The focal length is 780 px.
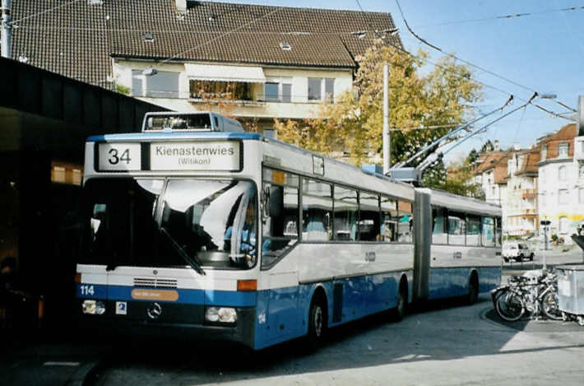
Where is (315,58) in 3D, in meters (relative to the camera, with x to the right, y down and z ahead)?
(1.48, -8.49, 49.46)

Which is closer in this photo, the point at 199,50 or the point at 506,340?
the point at 506,340

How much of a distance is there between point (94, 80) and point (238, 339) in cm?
3919

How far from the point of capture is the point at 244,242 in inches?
359

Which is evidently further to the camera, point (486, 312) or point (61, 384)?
point (486, 312)

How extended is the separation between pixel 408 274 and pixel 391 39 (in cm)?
2722

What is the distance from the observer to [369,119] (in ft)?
115

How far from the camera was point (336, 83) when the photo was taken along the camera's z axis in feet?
162

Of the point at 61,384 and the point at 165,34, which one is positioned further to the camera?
the point at 165,34

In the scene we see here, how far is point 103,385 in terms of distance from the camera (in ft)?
28.8

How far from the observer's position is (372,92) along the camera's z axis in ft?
118

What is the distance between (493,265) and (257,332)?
16.3 metres

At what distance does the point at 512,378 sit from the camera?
9.69 meters

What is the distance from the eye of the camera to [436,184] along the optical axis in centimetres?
3798

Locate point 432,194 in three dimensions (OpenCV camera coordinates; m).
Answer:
(3.46, 0.04, 19.30)

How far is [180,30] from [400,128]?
2167 cm

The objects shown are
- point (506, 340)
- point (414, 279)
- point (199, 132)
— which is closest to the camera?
point (199, 132)

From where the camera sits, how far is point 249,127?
46.5 m

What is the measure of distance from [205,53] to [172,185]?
39.5m

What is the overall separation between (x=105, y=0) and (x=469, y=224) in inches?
1423

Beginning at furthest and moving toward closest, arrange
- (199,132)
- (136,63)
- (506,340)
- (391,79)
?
(136,63), (391,79), (506,340), (199,132)

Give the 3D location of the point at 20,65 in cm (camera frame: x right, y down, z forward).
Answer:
(-389, -182, 1106)

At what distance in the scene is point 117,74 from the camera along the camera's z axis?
147 ft
